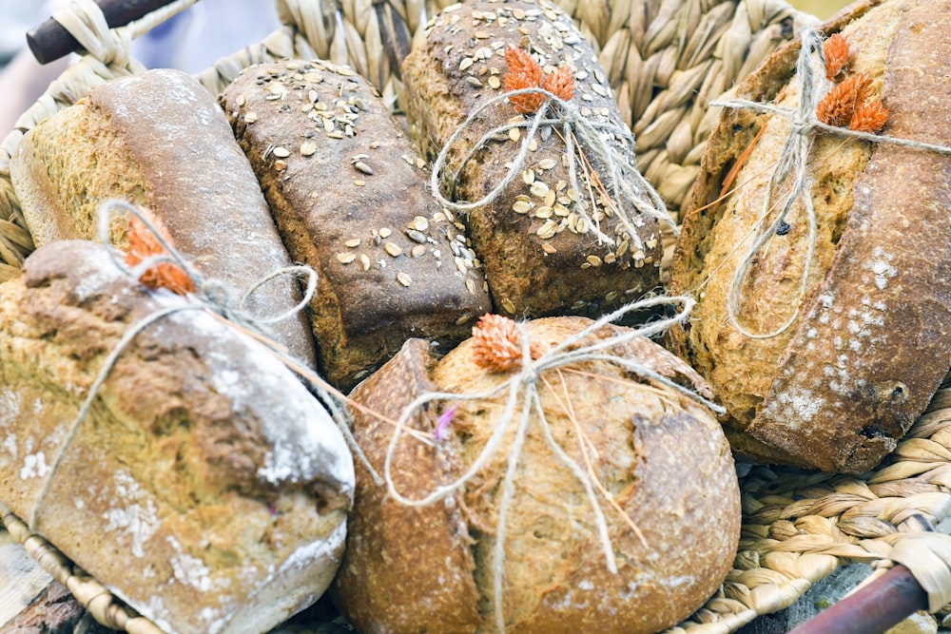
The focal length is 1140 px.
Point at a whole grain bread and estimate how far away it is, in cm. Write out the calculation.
Position in the image: (355, 215)
Edges: (275, 64), (443, 349)
Size in pixels = sqrt((443 - 275)^2 + (349 - 64)^2) = 331 px
Real size: about 16.0 cm
Depth = focal length * real size / size in pixels = 1140 * 16.0 / 331 = 55.1 cm
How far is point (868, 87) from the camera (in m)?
0.520
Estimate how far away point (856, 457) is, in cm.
51.4
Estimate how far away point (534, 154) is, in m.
0.559
